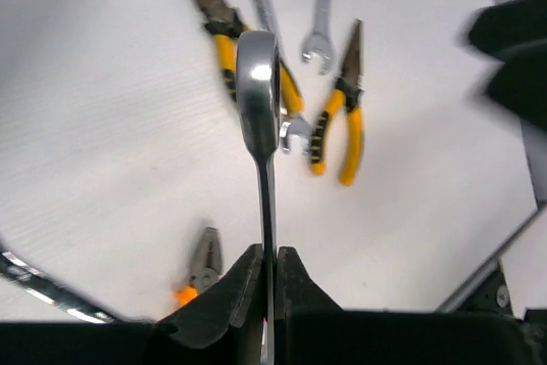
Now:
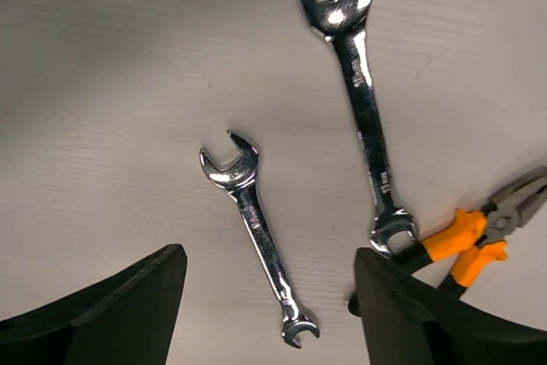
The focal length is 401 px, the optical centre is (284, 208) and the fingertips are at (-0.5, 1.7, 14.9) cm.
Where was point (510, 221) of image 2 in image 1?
[210, 276]
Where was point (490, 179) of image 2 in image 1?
[178, 262]
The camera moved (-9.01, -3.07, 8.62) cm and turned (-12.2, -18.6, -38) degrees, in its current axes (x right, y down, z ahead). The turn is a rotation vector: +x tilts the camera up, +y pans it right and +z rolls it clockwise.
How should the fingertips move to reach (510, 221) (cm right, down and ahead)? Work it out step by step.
Match in image 1: (210, 276)
Lens distortion: small
Without the rotation = (210, 276) rotated by (12.2, 18.6, 38) degrees = (334, 178)
Parallax in x = 334 - 510 = -176 px
Pixels from centre = 334 - 284 = 50 px
Depth = (focal length × move right - pixels from centre × move ahead) / parallax = (401 × (-9.01) - 50 × 8.62) / (-176) = (-3613.01 - 431) / (-176) = -4044.01 / (-176) = 23.0 cm
Right of the camera = (x - centre x) × depth / focal length = (510 - 284) × 23.0 / 401 = 13.0 cm
Down from the camera = (y - centre y) × depth / focal length = (221 - 208) × 23.0 / 401 = 0.7 cm
From the fingertips = (right, down, depth) - fingertips = (13.0, 0.7, 23.0) - (-0.5, 1.7, 14.9) = (13.5, -1.0, 8.1) cm
Between the fingers? no
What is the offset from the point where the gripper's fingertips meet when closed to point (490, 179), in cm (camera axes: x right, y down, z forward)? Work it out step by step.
Match in image 1: (178, 262)
Lens distortion: small
Without the rotation = (178, 262) rotated by (12.2, 18.6, 38) degrees = (319, 148)
Parallax in x = 319 - 490 = -171 px
Pixels from centre = 319 - 284 = 35 px
Depth = (focal length × move right - pixels from centre × move ahead) / parallax = (401 × (-9.01) - 35 × 8.62) / (-171) = (-3613.01 - 301.7) / (-171) = -3914.71 / (-171) = 22.9 cm
Right of the camera = (x - centre x) × depth / focal length = (490 - 284) × 22.9 / 401 = 11.8 cm
Down from the camera = (y - centre y) × depth / focal length = (179 - 208) × 22.9 / 401 = -1.7 cm
From the fingertips = (right, down, depth) - fingertips = (11.8, -1.7, 22.9) - (-0.5, 1.7, 14.9) = (12.3, -3.4, 8.0) cm
Between the fingers? no
